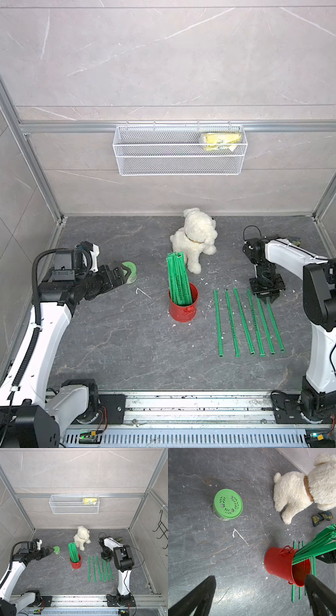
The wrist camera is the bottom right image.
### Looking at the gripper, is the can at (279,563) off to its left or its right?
right

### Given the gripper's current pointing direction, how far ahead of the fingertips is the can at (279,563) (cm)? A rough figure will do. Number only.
14

